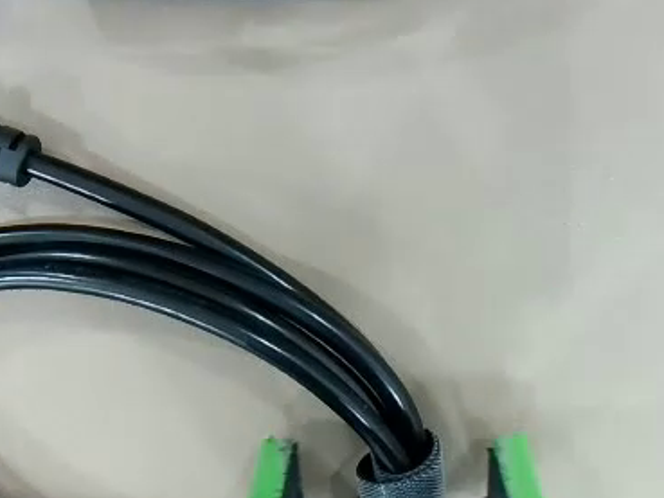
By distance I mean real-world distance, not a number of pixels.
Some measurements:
- point-to-point distance the point at (238, 162)–the point at (614, 209): 8.5 cm.
- point-to-point distance the point at (279, 110)–the point at (306, 119): 0.6 cm.
- point-to-point distance the point at (616, 243)–the point at (231, 417): 10.1 cm.
